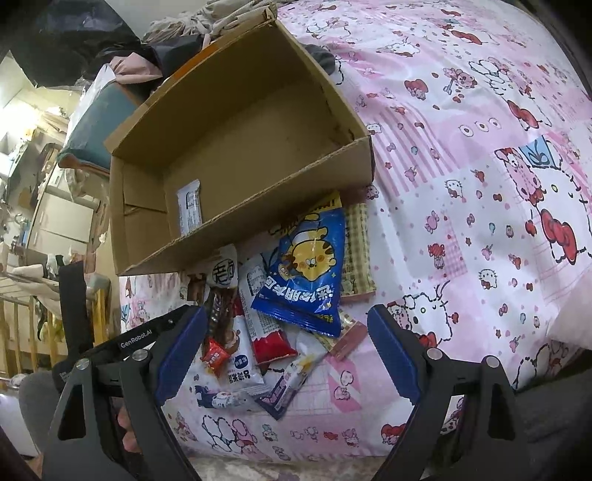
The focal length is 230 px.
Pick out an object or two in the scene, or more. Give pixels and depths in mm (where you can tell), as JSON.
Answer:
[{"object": "wooden rail", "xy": [33, 333]}, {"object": "pink cartoon-print bedsheet", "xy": [481, 184]}, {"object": "blue tiger bag", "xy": [306, 269], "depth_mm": 172}, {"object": "open cardboard box", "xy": [258, 207], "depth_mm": 163}]

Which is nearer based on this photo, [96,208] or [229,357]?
[229,357]

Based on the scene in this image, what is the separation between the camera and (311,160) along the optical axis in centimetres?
22.9

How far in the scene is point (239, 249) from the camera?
0.838ft

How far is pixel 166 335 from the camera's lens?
83mm

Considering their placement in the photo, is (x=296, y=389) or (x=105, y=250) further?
(x=105, y=250)

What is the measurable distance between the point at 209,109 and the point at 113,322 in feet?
5.631

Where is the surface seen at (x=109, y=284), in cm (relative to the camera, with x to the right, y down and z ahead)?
(-139.6, 30.3, 137.9)

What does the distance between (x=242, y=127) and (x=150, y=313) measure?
0.311 m

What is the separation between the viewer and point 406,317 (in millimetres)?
154

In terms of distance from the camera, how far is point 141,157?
0.894ft

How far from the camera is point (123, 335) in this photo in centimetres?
13.9

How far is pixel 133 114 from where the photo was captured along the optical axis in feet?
0.971

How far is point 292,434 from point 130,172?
38.7 centimetres

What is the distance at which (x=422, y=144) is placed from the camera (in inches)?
6.87

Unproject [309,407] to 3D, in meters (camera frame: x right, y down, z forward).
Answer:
(0.020, 0.144, 0.165)

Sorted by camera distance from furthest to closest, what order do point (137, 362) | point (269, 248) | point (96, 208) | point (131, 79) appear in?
1. point (96, 208)
2. point (131, 79)
3. point (269, 248)
4. point (137, 362)

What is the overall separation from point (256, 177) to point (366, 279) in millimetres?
166
